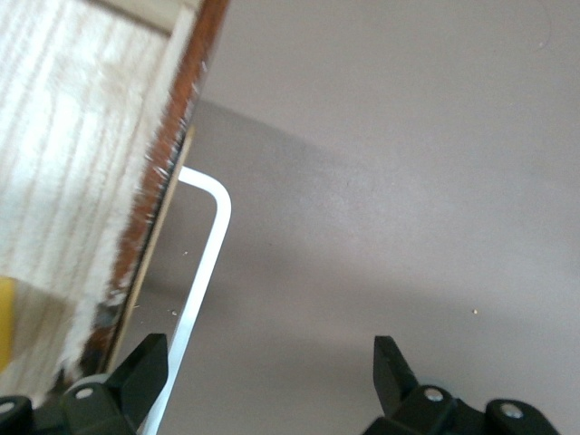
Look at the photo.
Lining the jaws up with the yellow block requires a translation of 14.0 centimeters left and 2.8 centimeters up.
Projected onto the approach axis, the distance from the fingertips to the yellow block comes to 2.1 centimeters.
